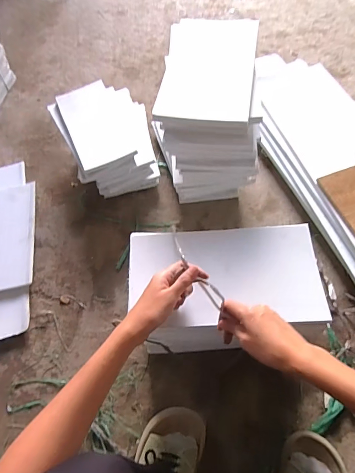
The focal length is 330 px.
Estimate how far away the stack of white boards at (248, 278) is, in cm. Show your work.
Endpoints: (127, 295), (323, 284)
True span ≈ 34.0 cm
Span in pixels = √((323 - 127)² + (295 - 284)²) = 196 px
Distance from the camera = focal length × true span / span in pixels = 330 × 34.0 / 196 = 57.2 cm
